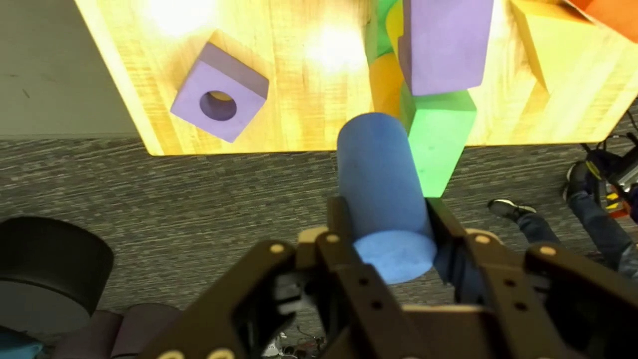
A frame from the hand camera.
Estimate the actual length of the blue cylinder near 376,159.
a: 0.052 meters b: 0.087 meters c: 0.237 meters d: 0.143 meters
b: 0.087 meters
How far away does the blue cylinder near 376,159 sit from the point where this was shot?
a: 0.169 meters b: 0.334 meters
a: 0.169 meters
